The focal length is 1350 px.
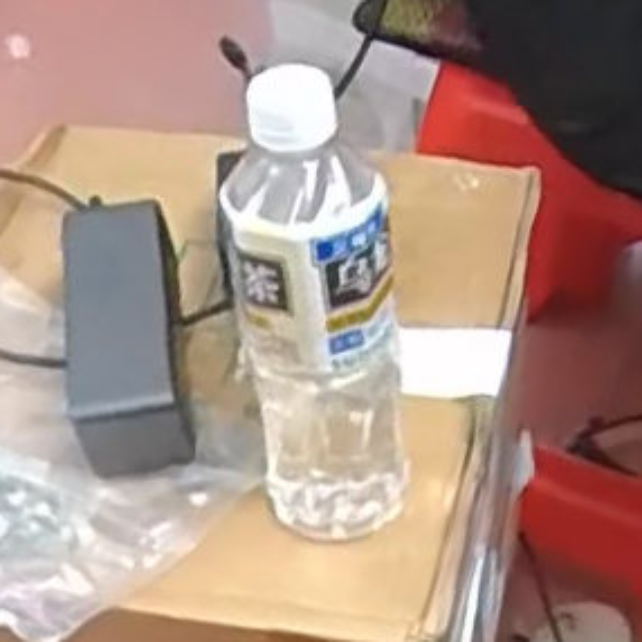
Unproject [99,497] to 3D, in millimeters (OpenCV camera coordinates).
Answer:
(-101, 81, 618)

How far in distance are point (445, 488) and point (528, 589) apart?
49.8cm

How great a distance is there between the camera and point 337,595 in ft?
1.889

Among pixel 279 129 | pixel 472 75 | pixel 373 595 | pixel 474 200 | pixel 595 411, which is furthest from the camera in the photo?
pixel 595 411

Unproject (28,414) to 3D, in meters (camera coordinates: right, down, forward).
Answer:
(-0.145, 0.047, 0.676)

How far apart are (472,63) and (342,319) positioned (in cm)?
37.7

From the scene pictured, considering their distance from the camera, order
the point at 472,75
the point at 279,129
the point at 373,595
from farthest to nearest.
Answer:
1. the point at 472,75
2. the point at 373,595
3. the point at 279,129

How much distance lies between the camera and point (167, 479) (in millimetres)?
624

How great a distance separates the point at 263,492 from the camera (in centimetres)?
61.6

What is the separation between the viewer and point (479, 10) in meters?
0.841

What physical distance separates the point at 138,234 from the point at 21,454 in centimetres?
12.0

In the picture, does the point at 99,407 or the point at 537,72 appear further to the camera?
the point at 537,72

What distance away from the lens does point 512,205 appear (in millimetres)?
746

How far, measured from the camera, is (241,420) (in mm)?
658

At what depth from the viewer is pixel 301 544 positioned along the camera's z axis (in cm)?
59.9

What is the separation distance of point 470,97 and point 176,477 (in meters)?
0.368

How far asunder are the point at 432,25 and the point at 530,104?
0.085 m

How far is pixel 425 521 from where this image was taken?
605 mm

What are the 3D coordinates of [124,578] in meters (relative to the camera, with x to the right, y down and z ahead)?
(-0.085, 0.111, 0.579)

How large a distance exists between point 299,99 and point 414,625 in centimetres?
22.3

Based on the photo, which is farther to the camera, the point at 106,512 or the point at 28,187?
the point at 28,187

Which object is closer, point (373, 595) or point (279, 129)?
point (279, 129)

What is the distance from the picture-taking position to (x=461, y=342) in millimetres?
688
